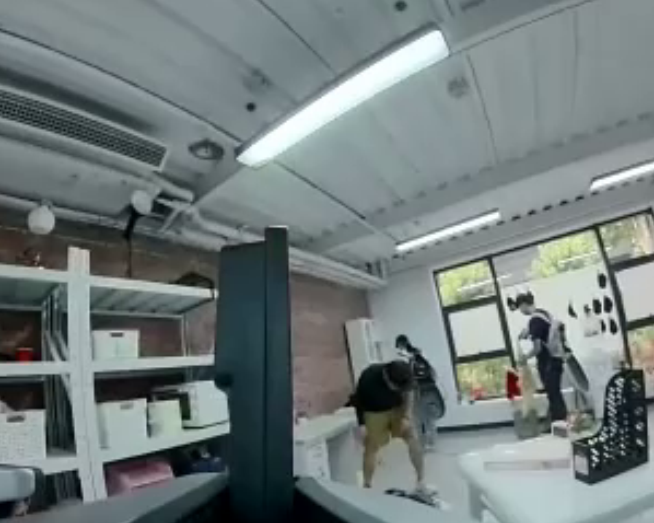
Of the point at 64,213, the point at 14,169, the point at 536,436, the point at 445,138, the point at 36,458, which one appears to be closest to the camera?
the point at 36,458

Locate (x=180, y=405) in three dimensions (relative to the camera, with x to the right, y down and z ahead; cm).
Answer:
(-83.8, 82.7, 165.3)

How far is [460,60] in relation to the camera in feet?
6.39

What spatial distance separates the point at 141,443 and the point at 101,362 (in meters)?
0.45

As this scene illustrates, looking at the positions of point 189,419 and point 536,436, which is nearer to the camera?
point 189,419

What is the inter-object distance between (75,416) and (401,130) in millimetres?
2786

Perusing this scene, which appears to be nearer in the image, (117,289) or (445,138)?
(117,289)

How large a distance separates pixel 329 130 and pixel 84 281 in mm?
1913

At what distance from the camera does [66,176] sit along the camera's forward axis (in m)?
1.60

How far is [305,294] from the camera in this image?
417.2 cm

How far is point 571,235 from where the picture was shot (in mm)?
4510

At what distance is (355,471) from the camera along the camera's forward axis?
9.491 feet

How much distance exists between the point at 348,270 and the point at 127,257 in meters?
2.85

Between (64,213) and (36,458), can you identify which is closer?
(36,458)

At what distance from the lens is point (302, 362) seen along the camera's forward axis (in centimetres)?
367.2

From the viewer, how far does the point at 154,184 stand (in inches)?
79.00

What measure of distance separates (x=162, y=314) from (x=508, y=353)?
15.962 feet

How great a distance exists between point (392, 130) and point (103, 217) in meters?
2.22

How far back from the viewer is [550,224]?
4.52 metres

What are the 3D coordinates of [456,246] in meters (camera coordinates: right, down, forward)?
(2.072, -0.275, 5.311)

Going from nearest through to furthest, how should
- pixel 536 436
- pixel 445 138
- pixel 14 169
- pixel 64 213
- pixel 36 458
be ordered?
pixel 36 458
pixel 14 169
pixel 64 213
pixel 445 138
pixel 536 436

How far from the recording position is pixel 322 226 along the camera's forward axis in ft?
13.06

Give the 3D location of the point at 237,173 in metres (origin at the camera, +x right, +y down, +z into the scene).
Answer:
(-0.628, -0.643, 2.317)
